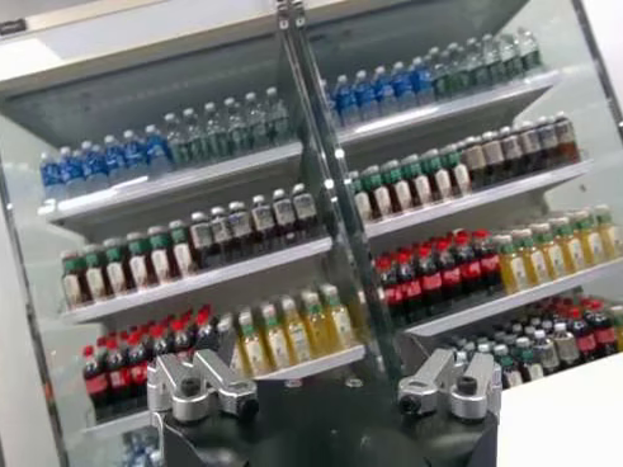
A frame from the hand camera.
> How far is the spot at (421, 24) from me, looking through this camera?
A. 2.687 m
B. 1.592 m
B
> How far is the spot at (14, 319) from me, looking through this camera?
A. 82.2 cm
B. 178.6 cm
B
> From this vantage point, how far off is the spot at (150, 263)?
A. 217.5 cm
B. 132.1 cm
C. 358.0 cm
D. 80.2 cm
B
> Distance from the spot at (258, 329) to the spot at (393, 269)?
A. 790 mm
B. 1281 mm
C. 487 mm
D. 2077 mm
C
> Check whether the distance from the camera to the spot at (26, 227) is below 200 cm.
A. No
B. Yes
B
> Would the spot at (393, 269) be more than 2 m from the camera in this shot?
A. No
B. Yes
A
